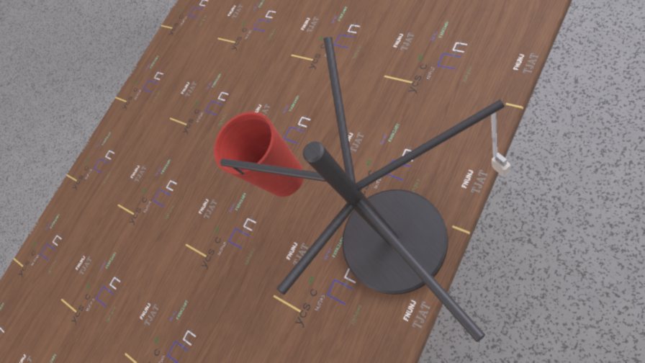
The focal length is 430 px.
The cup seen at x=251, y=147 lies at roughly 53 centimetres from the camera.
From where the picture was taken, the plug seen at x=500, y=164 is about 45 centimetres away.
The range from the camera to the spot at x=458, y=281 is 130 centimetres.
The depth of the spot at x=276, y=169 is 40 centimetres.
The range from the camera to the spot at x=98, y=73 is 237 centimetres.
